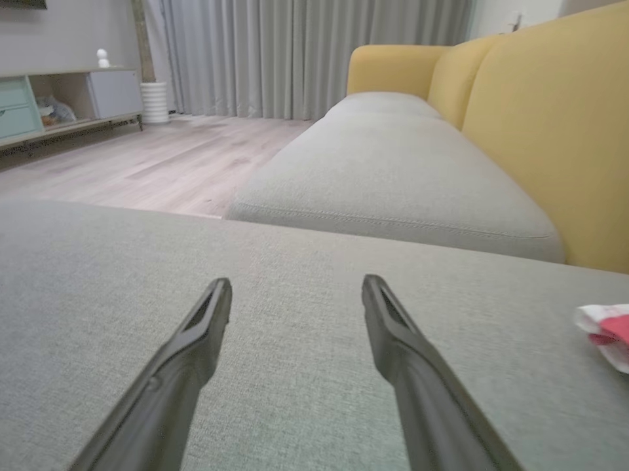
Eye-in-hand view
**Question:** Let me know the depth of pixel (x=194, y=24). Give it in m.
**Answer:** Around 3.426 m.

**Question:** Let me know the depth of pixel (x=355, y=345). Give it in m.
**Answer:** Around 0.198 m.

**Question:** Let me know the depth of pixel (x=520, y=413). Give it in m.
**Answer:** Around 0.165 m.

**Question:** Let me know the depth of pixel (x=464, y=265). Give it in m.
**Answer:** Around 0.310 m.

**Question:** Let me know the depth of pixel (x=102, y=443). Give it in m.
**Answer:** Around 0.055 m.

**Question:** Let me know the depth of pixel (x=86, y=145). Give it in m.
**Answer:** Around 2.322 m.

